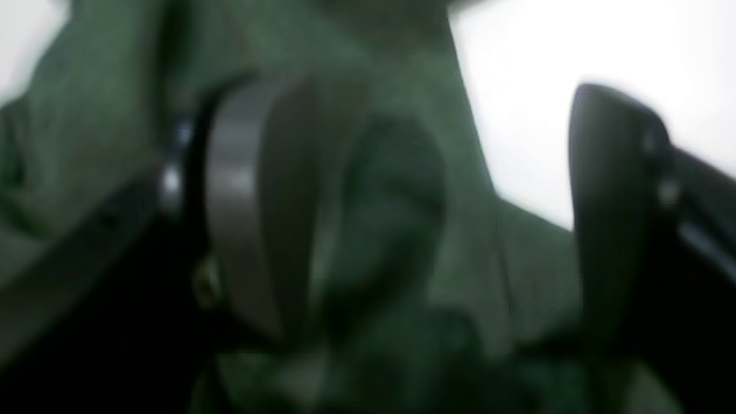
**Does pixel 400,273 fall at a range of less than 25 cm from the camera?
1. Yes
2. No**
1.

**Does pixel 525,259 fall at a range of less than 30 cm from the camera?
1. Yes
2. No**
1.

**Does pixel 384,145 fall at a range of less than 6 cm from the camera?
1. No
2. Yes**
1.

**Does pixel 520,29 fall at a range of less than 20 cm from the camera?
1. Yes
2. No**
1.

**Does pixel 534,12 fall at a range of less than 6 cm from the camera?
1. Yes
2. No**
2.

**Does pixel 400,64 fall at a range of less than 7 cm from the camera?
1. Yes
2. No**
2.

